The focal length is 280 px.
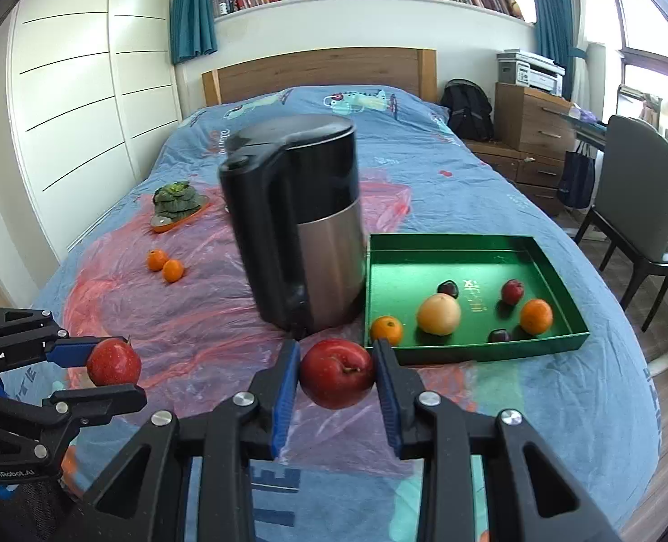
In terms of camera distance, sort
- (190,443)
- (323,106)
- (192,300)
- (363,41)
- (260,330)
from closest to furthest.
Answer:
1. (190,443)
2. (260,330)
3. (192,300)
4. (323,106)
5. (363,41)

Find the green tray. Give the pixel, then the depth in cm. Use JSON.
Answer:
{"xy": [478, 265], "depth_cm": 39.5}

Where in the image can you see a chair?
(637, 206)

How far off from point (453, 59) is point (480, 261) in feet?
5.605

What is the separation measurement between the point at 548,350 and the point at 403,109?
1.286 m

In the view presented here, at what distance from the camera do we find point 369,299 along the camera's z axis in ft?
1.187

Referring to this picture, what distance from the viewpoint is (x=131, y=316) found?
0.365 meters

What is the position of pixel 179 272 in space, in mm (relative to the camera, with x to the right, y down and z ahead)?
(-267, 2, 430)

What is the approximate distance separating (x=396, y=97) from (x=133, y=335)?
1469mm

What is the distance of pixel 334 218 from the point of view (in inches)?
10.08

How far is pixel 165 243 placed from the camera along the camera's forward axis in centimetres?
52.2

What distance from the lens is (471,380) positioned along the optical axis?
244 mm

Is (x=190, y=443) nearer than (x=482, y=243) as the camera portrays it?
Yes

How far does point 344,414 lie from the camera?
0.237m

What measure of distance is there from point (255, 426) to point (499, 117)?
2.053m

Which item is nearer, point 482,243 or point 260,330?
point 260,330

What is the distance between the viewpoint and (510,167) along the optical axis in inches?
53.35

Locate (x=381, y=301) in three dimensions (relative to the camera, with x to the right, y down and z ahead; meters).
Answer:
(0.063, 0.040, 0.362)

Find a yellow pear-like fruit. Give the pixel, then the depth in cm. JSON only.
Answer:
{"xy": [439, 315], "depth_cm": 29.3}

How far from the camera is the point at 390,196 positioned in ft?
1.921
